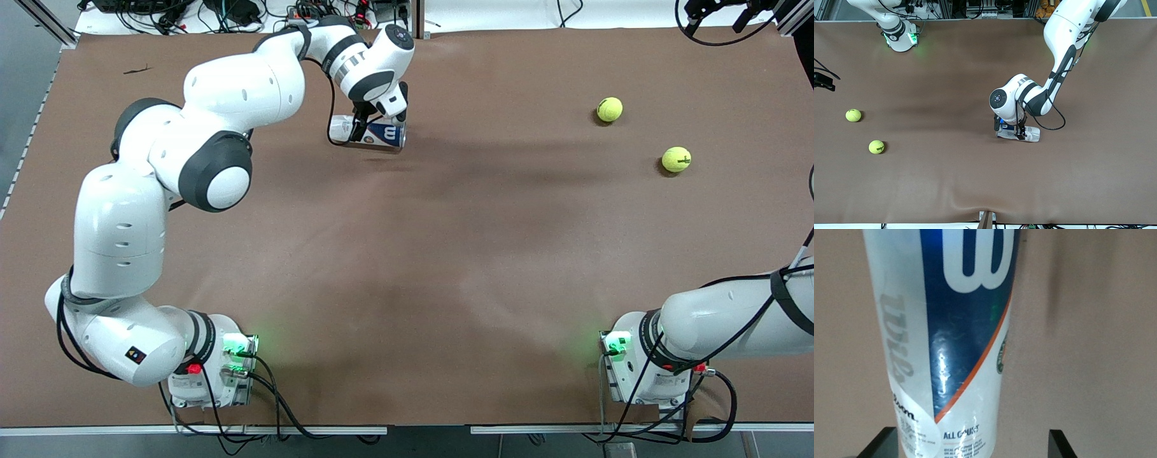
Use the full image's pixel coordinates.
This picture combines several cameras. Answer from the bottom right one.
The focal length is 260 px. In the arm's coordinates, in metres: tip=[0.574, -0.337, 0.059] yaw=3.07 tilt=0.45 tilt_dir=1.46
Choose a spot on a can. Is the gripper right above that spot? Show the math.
Can: pixel (967, 285)
Going straight down, the gripper lands at: (973, 443)
Offset right in the picture ≈ 0.003 m
Offset up in the picture ≈ 0.106 m
Picture right, in the arm's axes = (cos(yaw), sin(yaw)) = (cos(3.07), sin(3.07)) = (-0.997, 0.072)
Picture up, in the arm's axes = (-sin(yaw), cos(yaw)) = (-0.072, -0.997)
Move = offset right · picture right + offset up · picture up = 0.003 · (-0.997, 0.072) + 0.106 · (-0.072, -0.997) = (-0.011, -0.105) m
Target = tip + move = (0.574, -0.337) + (-0.011, -0.105) = (0.563, -0.442) m
Distance to move = √((-0.011)² + (-0.105)²) = 0.106 m
Lined up (within 0.02 m)? 0.106 ≥ 0.02, so no
